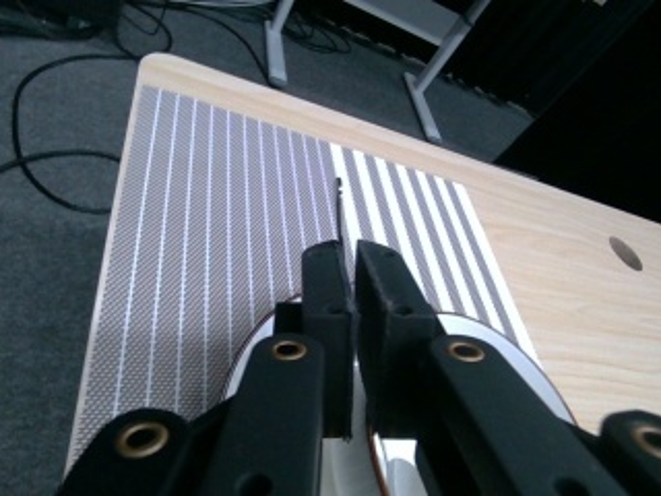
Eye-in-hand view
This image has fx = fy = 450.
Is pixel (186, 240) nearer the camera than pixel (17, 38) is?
yep
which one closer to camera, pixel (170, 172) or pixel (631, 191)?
pixel (170, 172)
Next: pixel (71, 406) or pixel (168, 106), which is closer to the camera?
pixel (168, 106)
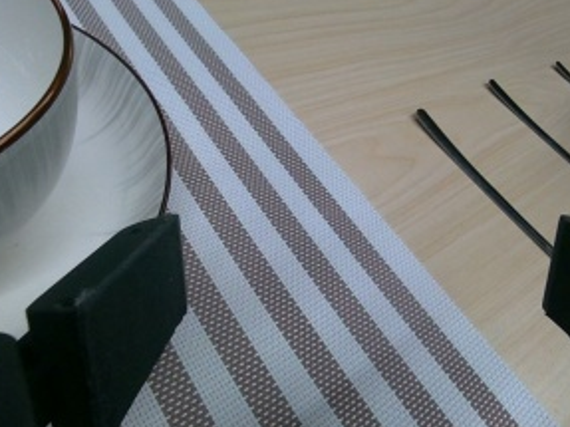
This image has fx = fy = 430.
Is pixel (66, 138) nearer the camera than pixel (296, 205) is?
yep
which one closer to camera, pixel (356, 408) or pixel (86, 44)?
pixel (356, 408)
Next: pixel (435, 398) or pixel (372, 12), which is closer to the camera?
pixel (435, 398)
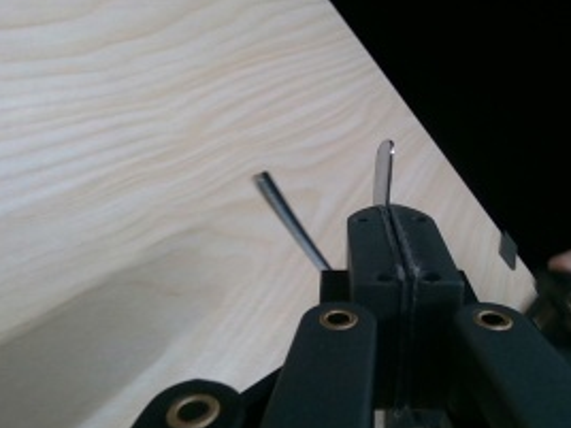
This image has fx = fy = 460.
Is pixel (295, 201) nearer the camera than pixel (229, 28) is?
yep
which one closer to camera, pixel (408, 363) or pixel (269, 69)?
pixel (408, 363)
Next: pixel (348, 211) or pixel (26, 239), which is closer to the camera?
pixel (26, 239)
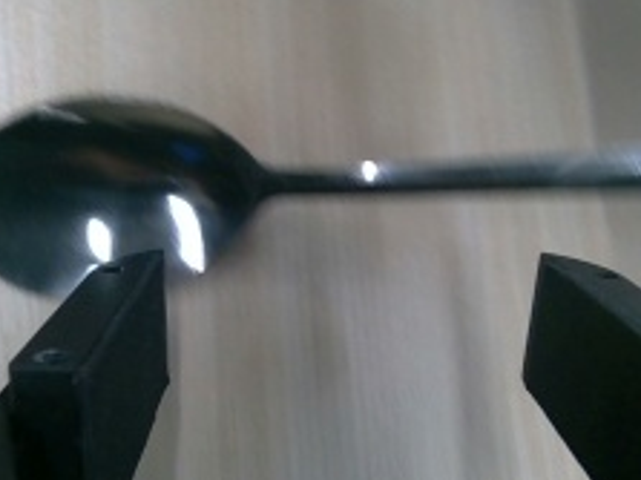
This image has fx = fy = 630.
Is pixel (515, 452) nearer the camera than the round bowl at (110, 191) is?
nope
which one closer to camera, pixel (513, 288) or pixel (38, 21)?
pixel (38, 21)
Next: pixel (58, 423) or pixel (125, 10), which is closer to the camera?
pixel (58, 423)
